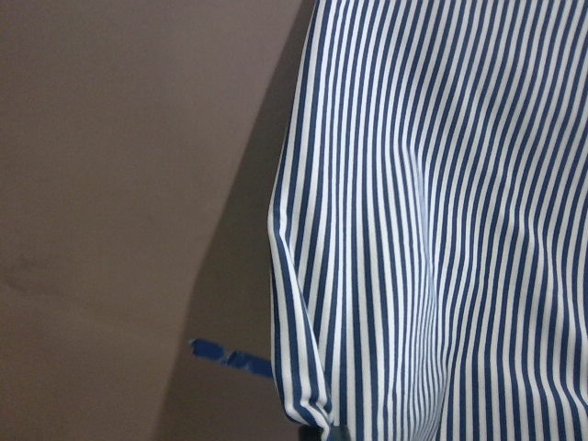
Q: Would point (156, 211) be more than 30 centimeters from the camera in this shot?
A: no
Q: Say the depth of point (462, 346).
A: 26.1 centimeters
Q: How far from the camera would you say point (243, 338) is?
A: 24.9 centimeters
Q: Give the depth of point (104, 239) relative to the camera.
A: 24.4 centimeters
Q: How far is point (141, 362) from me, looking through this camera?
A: 24.7 centimeters
